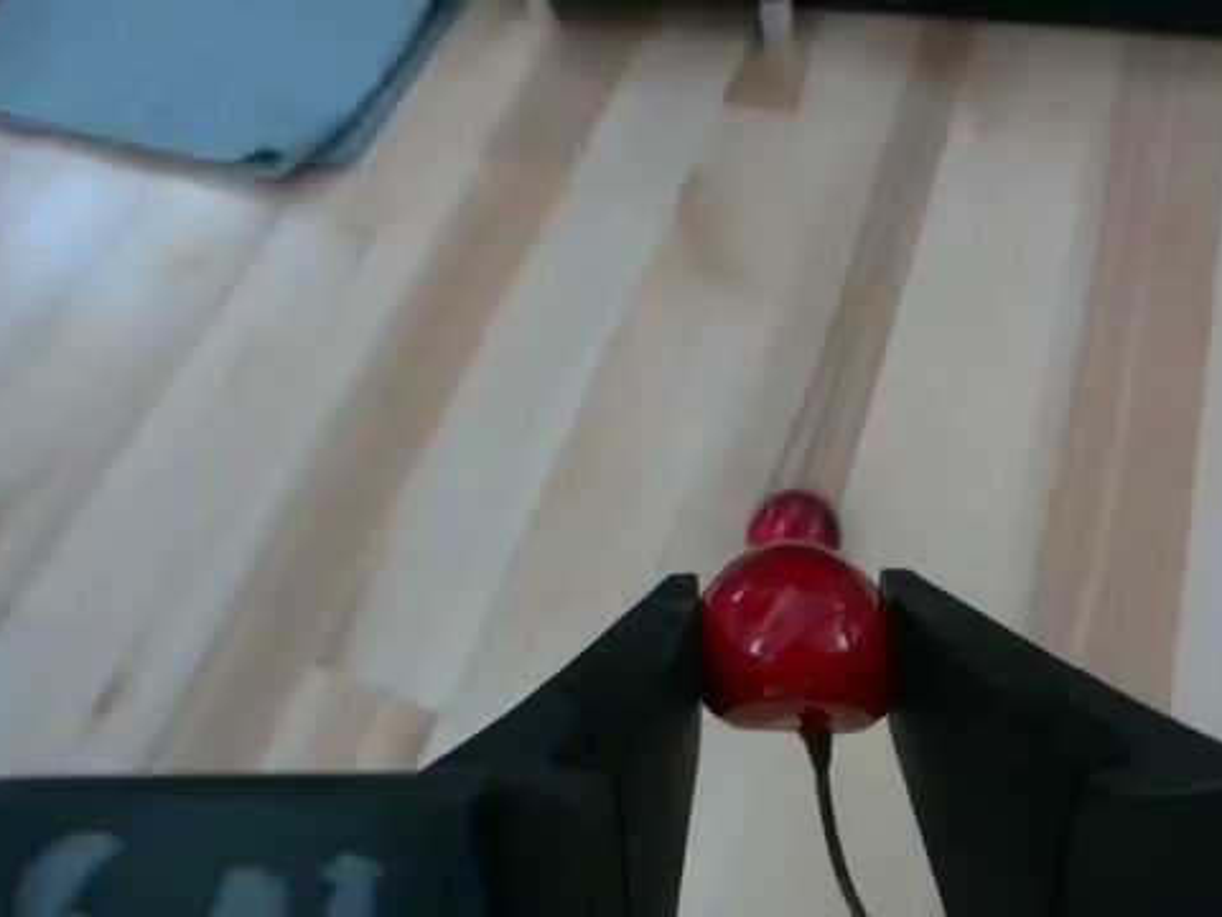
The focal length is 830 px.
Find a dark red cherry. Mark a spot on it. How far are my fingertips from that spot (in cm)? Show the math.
Where the fingertips would meet: at (786, 611), depth: about 11.0 cm
Dark red cherry: at (793, 638), depth: about 9.0 cm
Forward = object depth - fingertip depth = 9.0 - 11.0 = -2.0 cm
Right of the fingertips: about -0.1 cm
Down from the fingertips: about 0.0 cm
Straight-line distance = sqrt(forward^2 + right^2 + down^2) = sqrt((-2.0)^2 + (-0.1)^2 + 0.0^2) = 2.0 cm
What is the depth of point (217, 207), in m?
0.331
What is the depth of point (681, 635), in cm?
8.6
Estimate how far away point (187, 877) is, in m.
0.037
